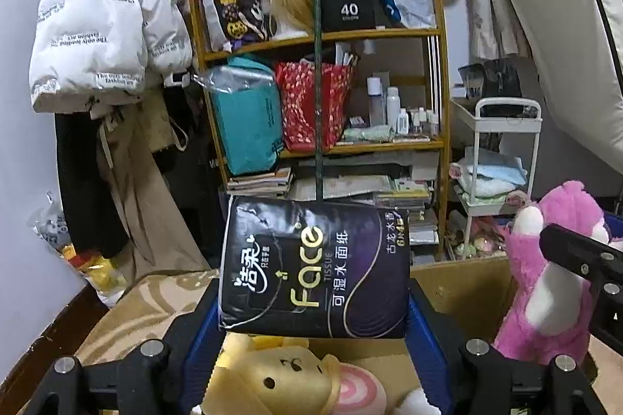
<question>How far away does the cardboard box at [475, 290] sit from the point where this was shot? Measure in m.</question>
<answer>I'd estimate 0.256 m.</answer>
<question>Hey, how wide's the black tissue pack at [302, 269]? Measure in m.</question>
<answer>Around 0.044 m, I'd say.</answer>
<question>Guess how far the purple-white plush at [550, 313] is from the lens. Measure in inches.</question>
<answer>Estimated at 4.9 in.</answer>
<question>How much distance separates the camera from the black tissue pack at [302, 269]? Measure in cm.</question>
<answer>Roughly 9.9 cm from the viewpoint.</answer>
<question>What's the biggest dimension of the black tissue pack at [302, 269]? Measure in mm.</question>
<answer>Looks like 62 mm.</answer>
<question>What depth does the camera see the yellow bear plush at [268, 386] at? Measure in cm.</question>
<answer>14.6 cm from the camera.</answer>
